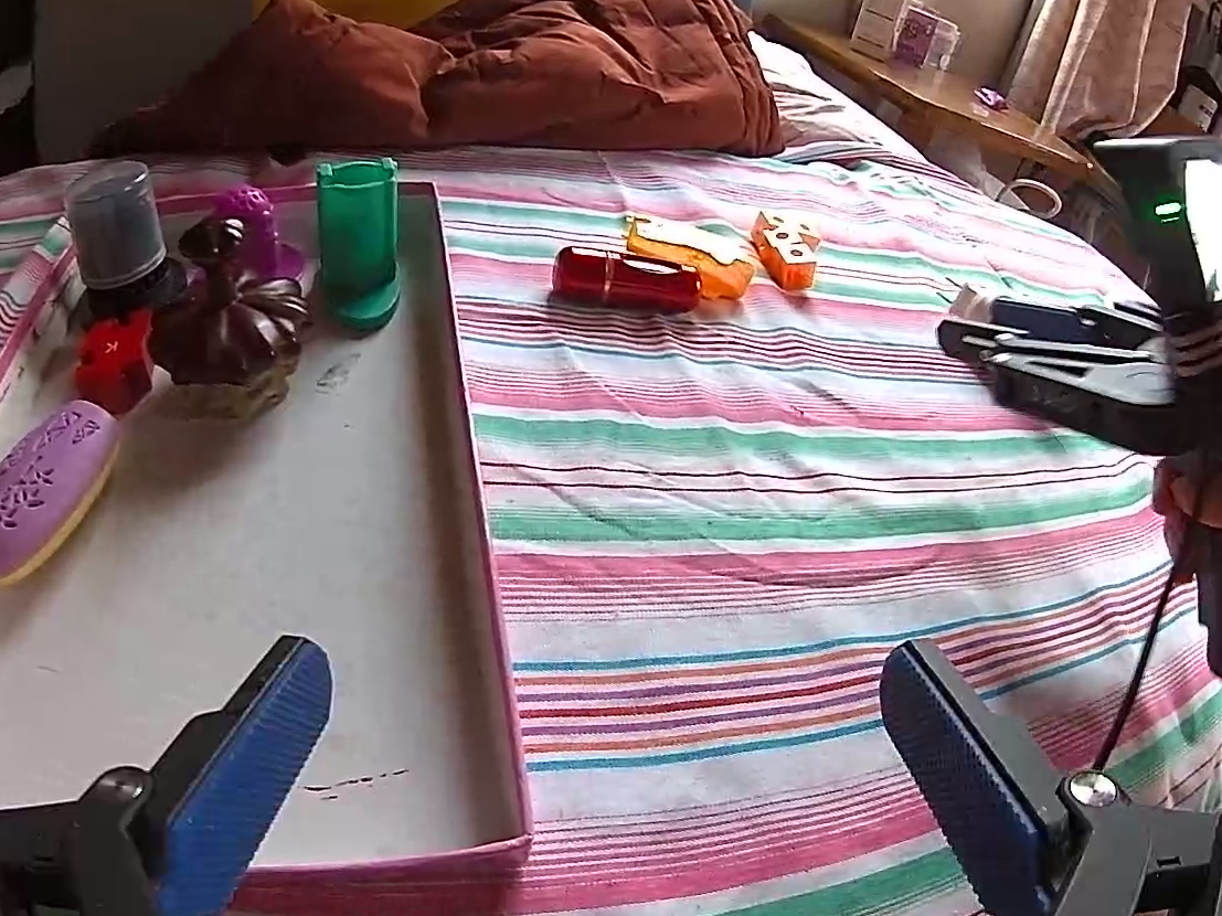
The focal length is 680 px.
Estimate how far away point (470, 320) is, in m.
0.297
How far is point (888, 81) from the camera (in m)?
0.894
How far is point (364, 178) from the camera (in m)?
0.270
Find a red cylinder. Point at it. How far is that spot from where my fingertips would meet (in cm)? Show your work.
Where the fingertips would meet: pixel (601, 622), depth ≈ 13.1 cm
Red cylinder: pixel (606, 278), depth ≈ 31.5 cm
Ahead = object depth - fingertip depth = 31.5 - 13.1 = 18.4 cm
Right of the fingertips ≈ 0.2 cm
Down from the fingertips ≈ -11.4 cm
Straight-line distance = √(ahead² + right² + down²) = √(18.4² + 0.2² + (-11.4)²) = 21.6 cm
